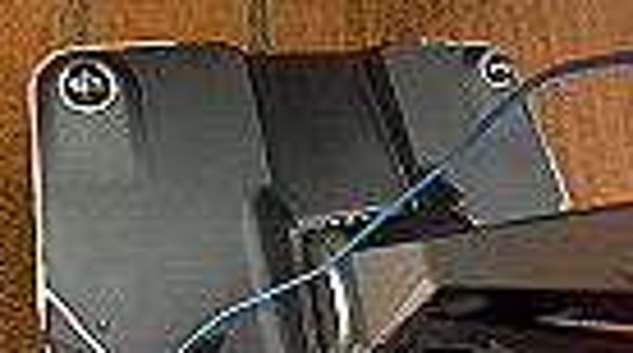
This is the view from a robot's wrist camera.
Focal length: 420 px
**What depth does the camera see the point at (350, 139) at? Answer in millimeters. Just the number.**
531

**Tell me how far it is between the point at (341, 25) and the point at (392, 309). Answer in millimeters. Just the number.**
710

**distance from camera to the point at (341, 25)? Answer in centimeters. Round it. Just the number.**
89

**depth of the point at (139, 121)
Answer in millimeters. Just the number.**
420

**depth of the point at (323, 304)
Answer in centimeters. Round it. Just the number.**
37

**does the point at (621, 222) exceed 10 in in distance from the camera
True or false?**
false

